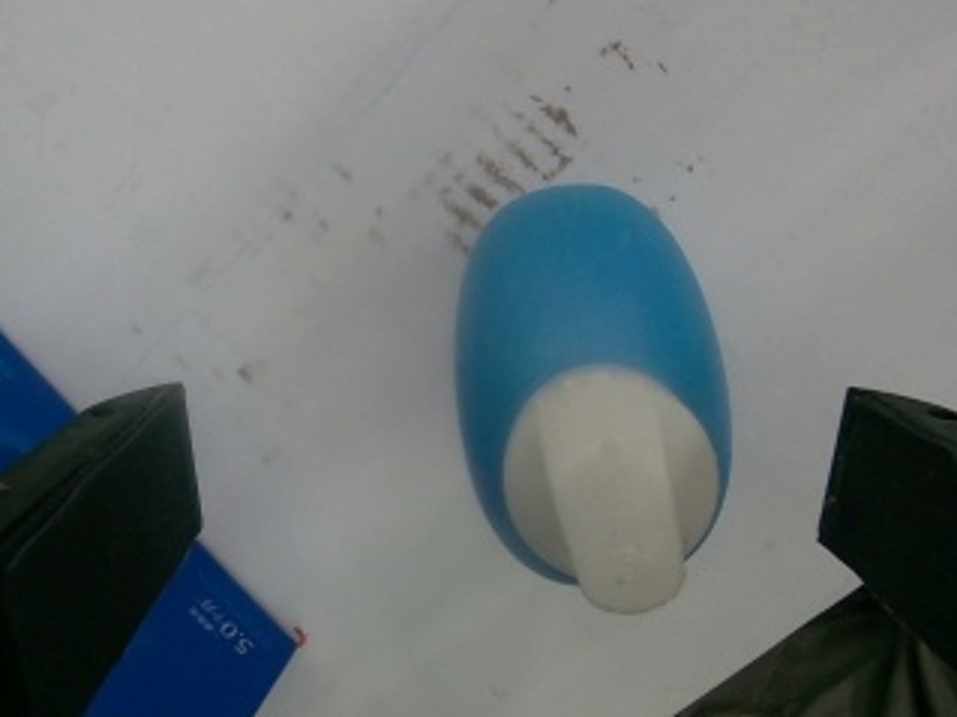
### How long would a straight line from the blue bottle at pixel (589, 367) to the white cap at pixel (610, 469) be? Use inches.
That's roughly 0.8in.

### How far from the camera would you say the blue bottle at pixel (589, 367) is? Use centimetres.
It's about 10.8cm away.

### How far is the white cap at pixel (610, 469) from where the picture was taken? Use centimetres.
Its depth is about 9.3cm.

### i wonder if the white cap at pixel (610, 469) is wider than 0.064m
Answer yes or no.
no

